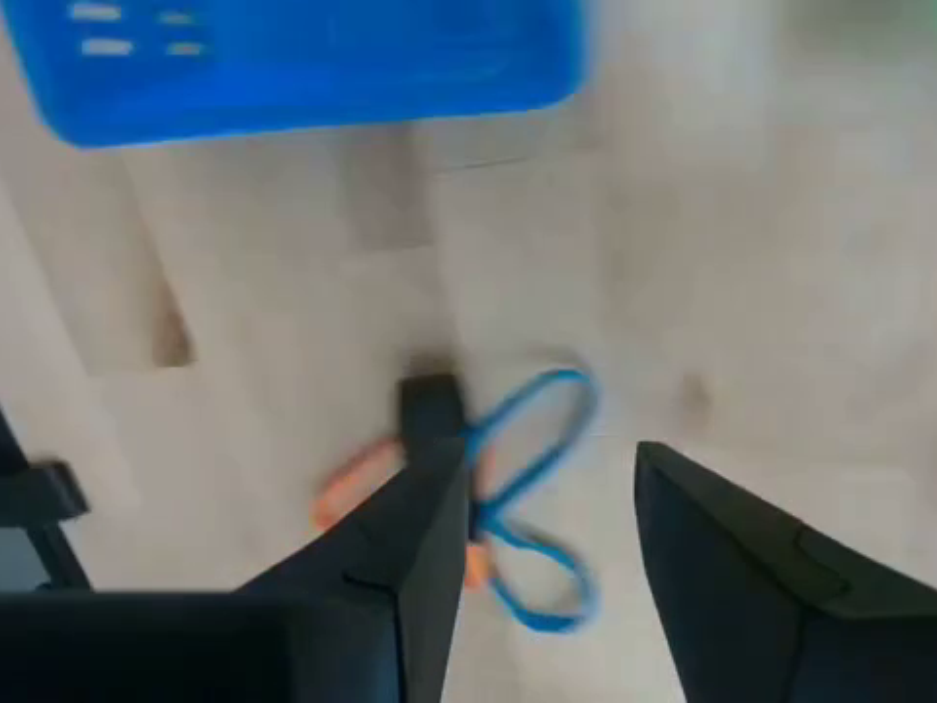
Operator: The gripper needs to line up with the blue basket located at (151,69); what side-to-side move does that take? No need to be exact.
Robot: left by 10 centimetres
Operator: Could you estimate how far the blue basket is from the camera? No need to be exact.
Robot: roughly 15 centimetres
Operator: The blue basket relative to the end effector axis, up/down, as seen from the wrist camera? No need to be exact.
Robot: up by 7 centimetres
